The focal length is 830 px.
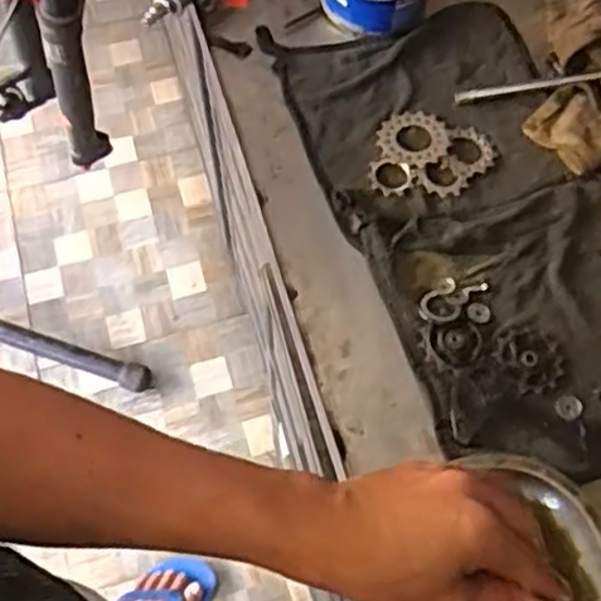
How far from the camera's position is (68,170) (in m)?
1.632

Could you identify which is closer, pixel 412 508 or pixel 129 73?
pixel 412 508

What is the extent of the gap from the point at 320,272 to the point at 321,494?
0.229 m

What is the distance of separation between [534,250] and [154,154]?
3.833 feet

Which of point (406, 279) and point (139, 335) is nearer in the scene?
point (406, 279)

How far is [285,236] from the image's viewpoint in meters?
0.656

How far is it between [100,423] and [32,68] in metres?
0.883

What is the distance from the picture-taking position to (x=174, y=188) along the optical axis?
161.4 centimetres

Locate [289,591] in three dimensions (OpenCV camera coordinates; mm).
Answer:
(-17, 461, 1346)

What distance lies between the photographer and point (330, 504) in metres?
0.445

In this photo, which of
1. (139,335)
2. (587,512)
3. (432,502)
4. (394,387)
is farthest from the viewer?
(139,335)

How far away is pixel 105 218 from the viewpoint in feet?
5.359

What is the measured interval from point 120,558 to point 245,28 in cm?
90.9

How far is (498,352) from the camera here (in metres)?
0.609

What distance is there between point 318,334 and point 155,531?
239mm

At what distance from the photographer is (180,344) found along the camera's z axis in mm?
1495

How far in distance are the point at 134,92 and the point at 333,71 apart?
109.7 cm

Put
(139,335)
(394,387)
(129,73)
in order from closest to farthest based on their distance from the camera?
(394,387) < (139,335) < (129,73)

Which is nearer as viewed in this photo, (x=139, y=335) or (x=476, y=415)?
(x=476, y=415)

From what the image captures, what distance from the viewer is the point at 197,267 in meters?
1.601

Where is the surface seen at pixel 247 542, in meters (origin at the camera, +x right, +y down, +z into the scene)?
(-0.026, 0.120, 0.422)

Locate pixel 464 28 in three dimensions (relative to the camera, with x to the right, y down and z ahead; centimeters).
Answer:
(14.9, -24.8, 73.5)

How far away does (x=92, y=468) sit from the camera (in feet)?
1.366
